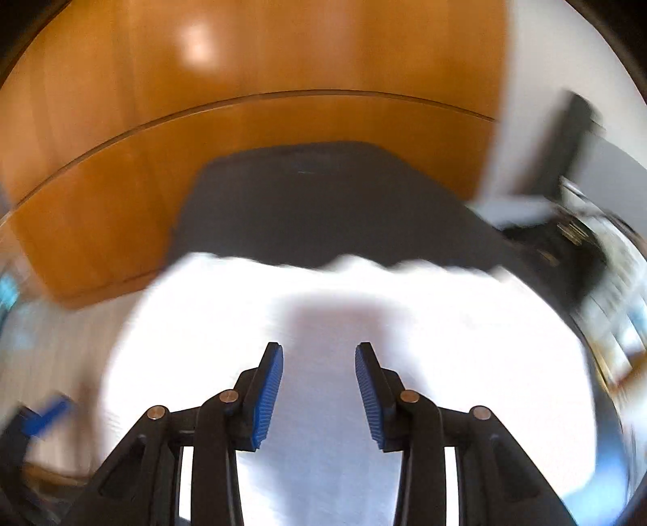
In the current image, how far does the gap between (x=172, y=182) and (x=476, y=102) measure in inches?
49.65

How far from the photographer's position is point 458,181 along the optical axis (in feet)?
3.32

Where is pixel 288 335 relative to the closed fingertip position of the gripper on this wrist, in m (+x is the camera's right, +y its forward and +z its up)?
(-0.027, 0.073, -0.009)

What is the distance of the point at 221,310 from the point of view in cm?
21.8

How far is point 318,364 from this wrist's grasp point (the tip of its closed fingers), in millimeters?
61

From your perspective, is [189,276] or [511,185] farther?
[511,185]

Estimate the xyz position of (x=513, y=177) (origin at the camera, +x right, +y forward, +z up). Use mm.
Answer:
(996, 894, 528)

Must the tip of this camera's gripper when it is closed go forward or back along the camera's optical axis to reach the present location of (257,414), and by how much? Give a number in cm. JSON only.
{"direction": "back", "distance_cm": 5.5}

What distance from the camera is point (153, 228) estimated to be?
0.74 metres

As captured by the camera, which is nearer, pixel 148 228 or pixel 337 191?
pixel 337 191

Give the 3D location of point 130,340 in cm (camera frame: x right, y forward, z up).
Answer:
(-18.4, 18.6, -5.8)

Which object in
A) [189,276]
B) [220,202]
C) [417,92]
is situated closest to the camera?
[189,276]

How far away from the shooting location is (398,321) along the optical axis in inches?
8.26

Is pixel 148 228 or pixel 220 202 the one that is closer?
pixel 220 202

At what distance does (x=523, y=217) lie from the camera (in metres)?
0.48

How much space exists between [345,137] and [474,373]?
801 millimetres

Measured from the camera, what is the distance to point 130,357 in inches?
6.85

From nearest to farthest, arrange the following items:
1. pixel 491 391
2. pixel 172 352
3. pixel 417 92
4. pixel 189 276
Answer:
pixel 491 391 < pixel 172 352 < pixel 189 276 < pixel 417 92

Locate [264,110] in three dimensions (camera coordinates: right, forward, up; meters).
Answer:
(-0.164, 0.597, 0.507)

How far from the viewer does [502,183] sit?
0.98m

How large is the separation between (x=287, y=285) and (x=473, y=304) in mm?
195

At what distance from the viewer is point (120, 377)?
15.9 cm

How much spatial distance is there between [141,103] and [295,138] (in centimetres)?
51.4

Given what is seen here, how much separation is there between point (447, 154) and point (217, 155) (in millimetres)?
929

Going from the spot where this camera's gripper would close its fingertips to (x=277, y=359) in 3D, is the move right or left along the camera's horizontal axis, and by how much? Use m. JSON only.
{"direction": "left", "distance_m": 0.021}

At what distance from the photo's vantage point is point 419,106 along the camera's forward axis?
70.1 centimetres

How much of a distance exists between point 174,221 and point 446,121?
1128 millimetres
